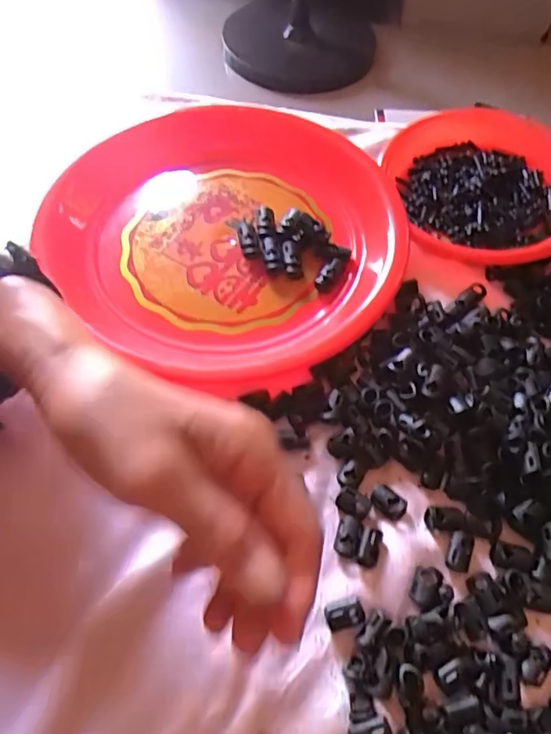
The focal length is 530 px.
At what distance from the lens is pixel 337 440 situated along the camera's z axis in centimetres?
31.5

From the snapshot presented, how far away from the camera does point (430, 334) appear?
1.132 ft

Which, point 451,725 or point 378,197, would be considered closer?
point 451,725

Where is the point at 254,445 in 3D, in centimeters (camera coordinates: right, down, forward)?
(-0.8, 3.1, 20.9)

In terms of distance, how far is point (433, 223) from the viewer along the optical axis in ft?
1.346

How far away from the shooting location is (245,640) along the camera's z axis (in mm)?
210

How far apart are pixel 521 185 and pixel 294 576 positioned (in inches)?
14.23

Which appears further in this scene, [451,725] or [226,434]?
[451,725]

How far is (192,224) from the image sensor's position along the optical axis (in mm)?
403

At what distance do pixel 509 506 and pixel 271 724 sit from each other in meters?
0.168

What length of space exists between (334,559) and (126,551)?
0.372 feet

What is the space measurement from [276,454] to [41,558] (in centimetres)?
17.3

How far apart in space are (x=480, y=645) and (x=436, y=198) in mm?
314

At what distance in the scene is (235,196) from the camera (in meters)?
0.421

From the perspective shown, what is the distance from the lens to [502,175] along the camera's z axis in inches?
16.44

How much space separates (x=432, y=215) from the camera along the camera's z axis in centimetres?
41.0

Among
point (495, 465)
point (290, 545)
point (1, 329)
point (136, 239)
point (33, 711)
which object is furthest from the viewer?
point (136, 239)

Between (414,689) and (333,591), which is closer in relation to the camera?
(414,689)

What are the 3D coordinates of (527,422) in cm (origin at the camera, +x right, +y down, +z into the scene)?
(14.9, 3.3, 31.0)

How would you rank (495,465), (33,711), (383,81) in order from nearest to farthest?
1. (33,711)
2. (495,465)
3. (383,81)

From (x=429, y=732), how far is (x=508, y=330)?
23.7 cm

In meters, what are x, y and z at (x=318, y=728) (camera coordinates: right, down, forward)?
(0.021, 0.172, 0.253)

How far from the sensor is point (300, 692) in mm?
261
